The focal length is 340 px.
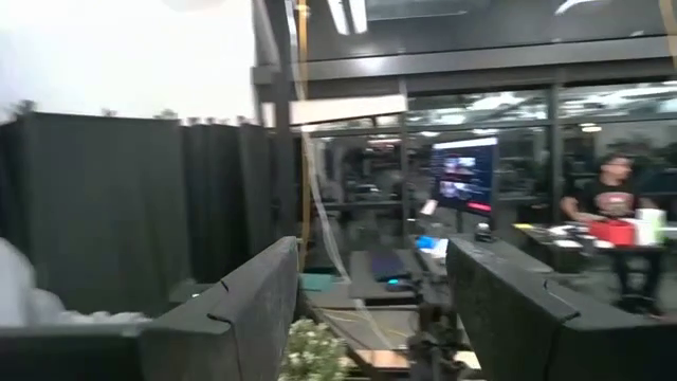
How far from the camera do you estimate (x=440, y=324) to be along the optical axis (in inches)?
30.66

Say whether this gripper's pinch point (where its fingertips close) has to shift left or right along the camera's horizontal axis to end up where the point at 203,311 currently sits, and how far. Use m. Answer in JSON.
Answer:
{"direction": "left", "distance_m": 0.036}

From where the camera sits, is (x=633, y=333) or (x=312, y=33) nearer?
(x=633, y=333)

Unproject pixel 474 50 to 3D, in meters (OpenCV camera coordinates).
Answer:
(1.432, -1.565, 3.783)

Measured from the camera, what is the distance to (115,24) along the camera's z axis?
8.047ft

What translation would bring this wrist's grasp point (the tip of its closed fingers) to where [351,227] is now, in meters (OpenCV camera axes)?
(0.069, 0.424, 4.154)

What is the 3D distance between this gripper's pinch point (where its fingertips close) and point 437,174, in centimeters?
174.7

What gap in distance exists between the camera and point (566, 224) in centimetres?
281.9

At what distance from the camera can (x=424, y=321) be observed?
789 mm

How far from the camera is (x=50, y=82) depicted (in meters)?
2.08

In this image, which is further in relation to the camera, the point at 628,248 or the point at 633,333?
the point at 628,248

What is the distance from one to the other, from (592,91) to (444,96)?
63.87 inches

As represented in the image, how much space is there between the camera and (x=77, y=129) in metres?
2.10

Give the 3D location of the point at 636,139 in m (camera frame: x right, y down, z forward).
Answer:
(3.244, -0.581, 3.781)

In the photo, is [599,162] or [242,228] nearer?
[242,228]

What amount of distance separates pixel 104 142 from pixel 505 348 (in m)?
2.70

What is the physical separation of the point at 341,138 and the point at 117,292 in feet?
9.10

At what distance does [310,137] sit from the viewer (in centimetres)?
425.4

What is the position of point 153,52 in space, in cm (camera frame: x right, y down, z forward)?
(-152.4, -110.5, 270.1)

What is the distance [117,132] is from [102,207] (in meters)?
0.51

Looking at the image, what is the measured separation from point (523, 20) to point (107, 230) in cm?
436.2

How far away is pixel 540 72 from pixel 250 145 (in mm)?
3235

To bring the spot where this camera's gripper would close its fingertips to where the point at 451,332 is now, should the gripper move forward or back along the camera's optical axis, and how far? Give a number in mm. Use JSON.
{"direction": "forward", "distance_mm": 660}

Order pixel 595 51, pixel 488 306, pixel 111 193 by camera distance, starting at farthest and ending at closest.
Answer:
pixel 595 51
pixel 111 193
pixel 488 306

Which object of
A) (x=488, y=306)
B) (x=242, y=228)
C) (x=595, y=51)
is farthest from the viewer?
(x=595, y=51)

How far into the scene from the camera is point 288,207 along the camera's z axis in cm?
86.4

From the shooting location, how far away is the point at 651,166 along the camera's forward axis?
3.77 metres
